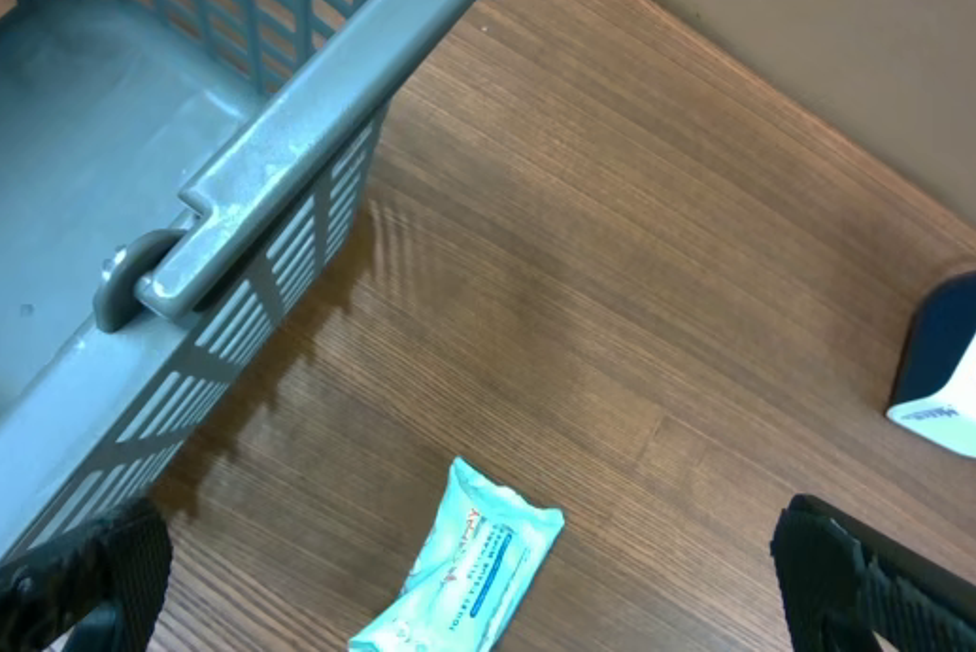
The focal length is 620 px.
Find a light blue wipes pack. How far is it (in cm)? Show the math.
Location: (493, 535)
Opposite edges: (418, 558), (513, 613)
Apparent size = √((513 − 418)² + (613 − 558)²) = 110 px
True size ≈ 6.3 cm
Depth = focal length × true size ÷ apparent size = 620 × 6.3 ÷ 110 = 35.5 cm
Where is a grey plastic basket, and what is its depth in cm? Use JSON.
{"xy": [85, 129], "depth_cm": 35.8}
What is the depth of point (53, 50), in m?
0.363
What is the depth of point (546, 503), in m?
0.392
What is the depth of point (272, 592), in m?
0.353
